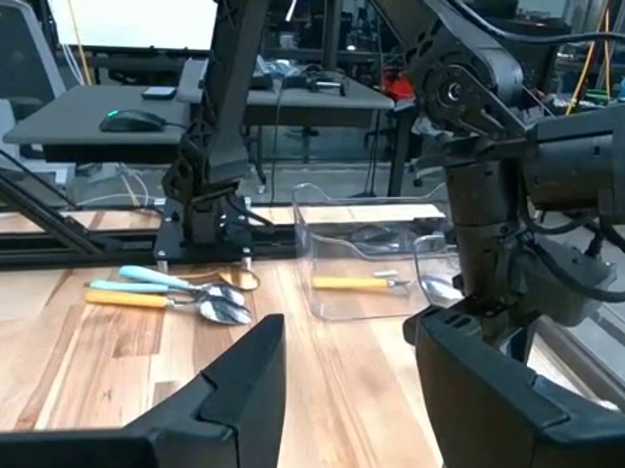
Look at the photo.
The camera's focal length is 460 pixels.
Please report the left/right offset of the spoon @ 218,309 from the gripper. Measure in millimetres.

Estimate: 124 mm left.

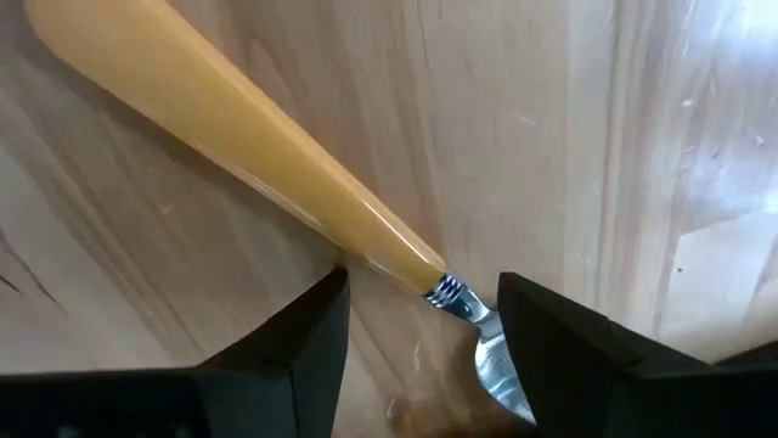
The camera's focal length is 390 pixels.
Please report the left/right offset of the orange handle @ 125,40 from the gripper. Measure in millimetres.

Estimate: 56 mm left.

